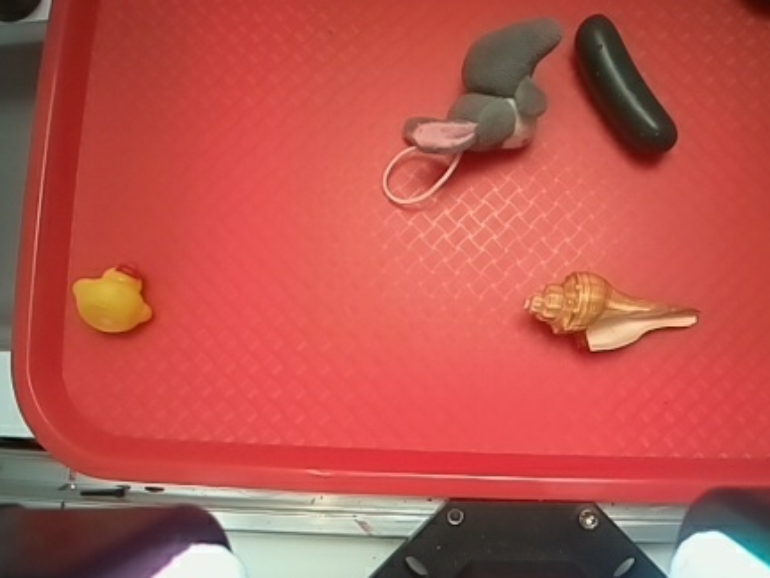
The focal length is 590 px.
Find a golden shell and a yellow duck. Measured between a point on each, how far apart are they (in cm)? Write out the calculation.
Golden shell: at (603, 309), depth ≈ 28.0 cm
Yellow duck: at (113, 302), depth ≈ 28.5 cm
Offset in the image plane ≈ 23.9 cm
Depth offset = 28.5 - 28.0 = 0.5 cm
Total distance = √(offset in the image plane² + depth offset²) = √(23.9² + 0.5²) = 23.9 cm
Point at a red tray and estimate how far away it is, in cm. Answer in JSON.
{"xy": [250, 396], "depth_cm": 29.6}
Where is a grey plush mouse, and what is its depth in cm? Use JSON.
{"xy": [492, 97], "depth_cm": 27.7}
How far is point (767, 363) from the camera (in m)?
0.298
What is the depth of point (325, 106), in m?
0.306
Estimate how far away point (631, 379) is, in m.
0.297
